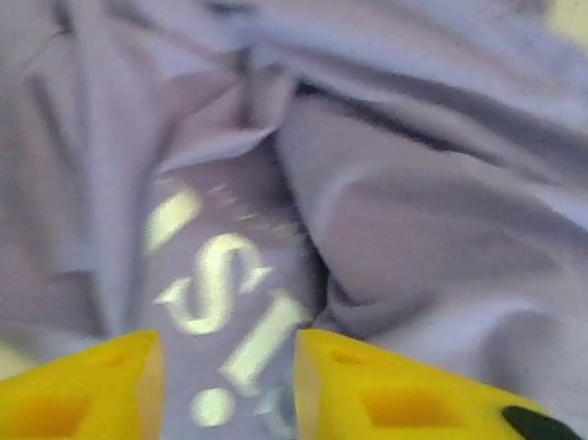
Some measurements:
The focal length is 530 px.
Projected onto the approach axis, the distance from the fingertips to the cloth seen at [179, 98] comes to 11.2 centimetres.
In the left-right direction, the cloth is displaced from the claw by 1.7 centimetres left.
